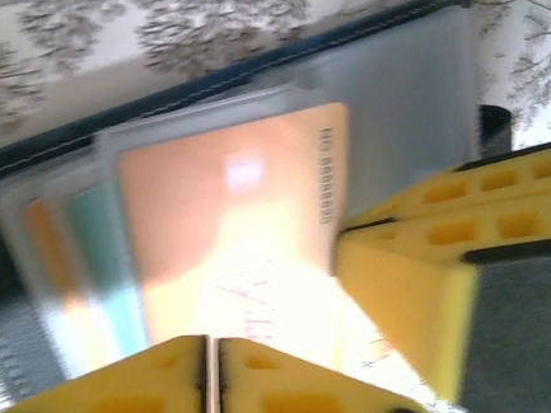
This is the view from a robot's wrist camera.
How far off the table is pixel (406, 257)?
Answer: ~4.3 cm
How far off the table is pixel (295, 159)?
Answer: ~1.8 cm
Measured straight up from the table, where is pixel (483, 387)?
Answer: ~6.1 cm
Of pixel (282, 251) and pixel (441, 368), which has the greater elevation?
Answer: Pixel (441, 368)
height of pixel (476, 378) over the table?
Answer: ~5.9 cm
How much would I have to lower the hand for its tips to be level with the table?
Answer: ~3.5 cm
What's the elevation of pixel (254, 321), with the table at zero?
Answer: ~1.6 cm
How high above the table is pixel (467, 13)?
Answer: ~0.0 cm
